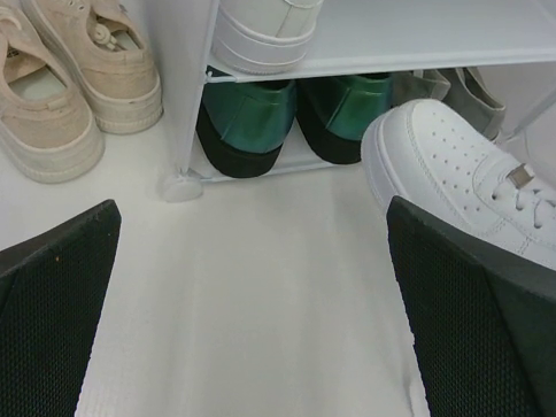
**fingertips to the right of the grey shoe at (469, 97)?**
no

**Going by the picture alone, is the beige shoe at (76, 12) up or down from the grey shoe at (469, 97)? One word.**
up

**Which sideways move, left or right, gets the gripper away from the beige shoe at (76, 12)?**
right

